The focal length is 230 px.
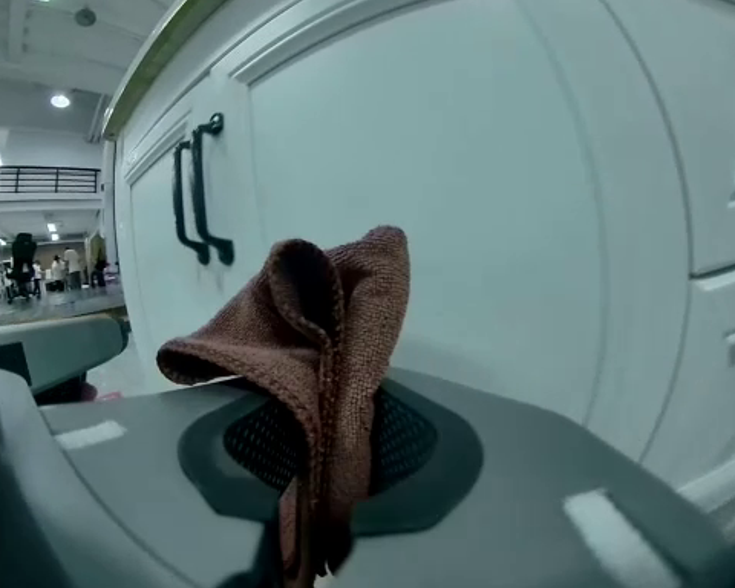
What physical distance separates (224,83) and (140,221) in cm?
24.2

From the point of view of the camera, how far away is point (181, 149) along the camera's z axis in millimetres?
130

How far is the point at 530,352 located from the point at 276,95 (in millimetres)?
212

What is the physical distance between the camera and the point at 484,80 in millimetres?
75

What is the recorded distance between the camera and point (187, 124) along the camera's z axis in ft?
0.488

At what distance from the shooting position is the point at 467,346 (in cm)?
11.2

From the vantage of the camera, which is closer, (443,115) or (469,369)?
(443,115)

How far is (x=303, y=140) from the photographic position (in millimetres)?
114

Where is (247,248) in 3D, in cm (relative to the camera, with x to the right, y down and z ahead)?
(-8.3, -2.9, 14.5)

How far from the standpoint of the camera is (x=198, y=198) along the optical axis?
122 mm

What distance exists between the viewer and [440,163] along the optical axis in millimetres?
94

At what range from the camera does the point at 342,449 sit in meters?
0.091

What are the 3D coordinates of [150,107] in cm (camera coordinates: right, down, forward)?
(-28.9, -23.7, 16.6)

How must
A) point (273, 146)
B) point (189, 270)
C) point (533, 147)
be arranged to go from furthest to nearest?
point (189, 270) → point (273, 146) → point (533, 147)

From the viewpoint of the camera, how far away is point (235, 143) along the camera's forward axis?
12.8 centimetres

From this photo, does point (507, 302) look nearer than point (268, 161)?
Yes

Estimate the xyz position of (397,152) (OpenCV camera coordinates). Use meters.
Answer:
(0.016, -0.068, 0.099)

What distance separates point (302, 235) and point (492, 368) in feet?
0.410

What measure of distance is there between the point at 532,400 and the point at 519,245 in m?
0.079

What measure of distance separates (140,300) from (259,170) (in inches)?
12.62

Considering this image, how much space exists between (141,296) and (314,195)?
1.139 ft

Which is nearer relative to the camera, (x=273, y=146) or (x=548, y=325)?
(x=548, y=325)

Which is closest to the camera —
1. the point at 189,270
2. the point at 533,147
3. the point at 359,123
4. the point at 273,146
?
the point at 533,147
